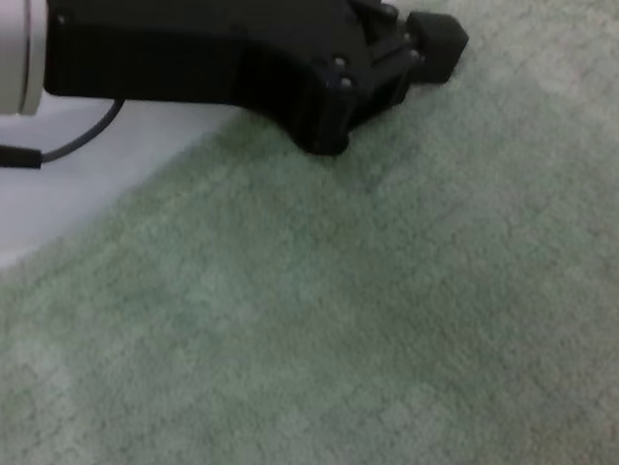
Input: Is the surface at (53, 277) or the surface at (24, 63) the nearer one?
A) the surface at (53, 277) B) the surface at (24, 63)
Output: B) the surface at (24, 63)
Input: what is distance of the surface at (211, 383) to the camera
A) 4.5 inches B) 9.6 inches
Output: B) 9.6 inches
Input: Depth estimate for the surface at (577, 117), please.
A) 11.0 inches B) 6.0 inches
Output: A) 11.0 inches
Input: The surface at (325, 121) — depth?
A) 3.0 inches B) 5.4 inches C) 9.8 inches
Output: C) 9.8 inches
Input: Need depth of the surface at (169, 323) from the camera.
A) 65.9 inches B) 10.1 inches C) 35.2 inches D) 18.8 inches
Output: B) 10.1 inches
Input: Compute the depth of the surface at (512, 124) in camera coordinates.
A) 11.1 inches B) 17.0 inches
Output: A) 11.1 inches
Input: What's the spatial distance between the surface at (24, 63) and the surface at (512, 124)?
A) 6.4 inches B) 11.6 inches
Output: A) 6.4 inches
